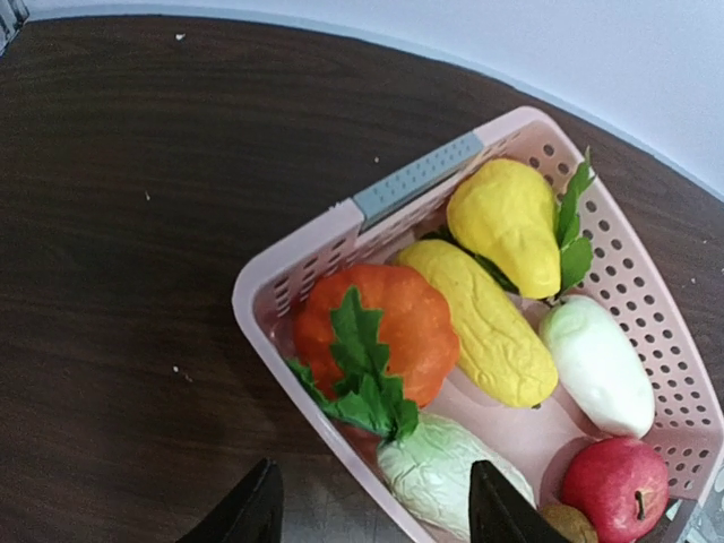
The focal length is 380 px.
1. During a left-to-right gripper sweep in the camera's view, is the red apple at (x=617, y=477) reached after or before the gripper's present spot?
After.
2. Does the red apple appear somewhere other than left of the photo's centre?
Yes.
